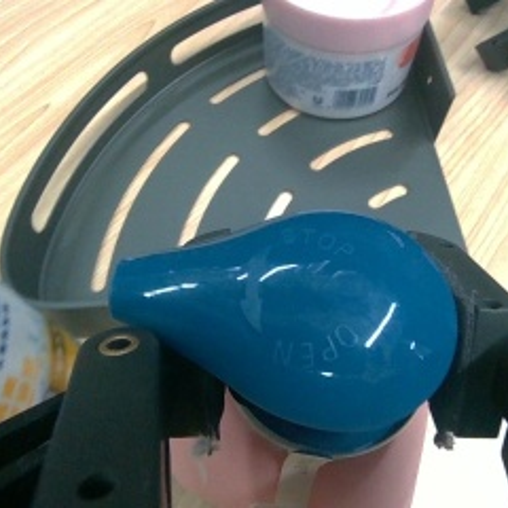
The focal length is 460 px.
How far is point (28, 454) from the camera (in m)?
0.068
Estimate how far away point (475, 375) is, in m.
0.079
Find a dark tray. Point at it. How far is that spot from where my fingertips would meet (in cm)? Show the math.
Where the fingertips would meet: at (316, 262), depth ≈ 11.2 cm
Dark tray: at (223, 174), depth ≈ 26.7 cm
Forward = object depth − fingertip depth = 26.7 − 11.2 = 15.5 cm
Right of the fingertips ≈ -4.0 cm
Down from the fingertips ≈ -4.8 cm
Straight-line distance = √(forward² + right² + down²) = √(15.5² + (-4.0)² + (-4.8)²) = 16.7 cm
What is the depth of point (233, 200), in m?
0.258
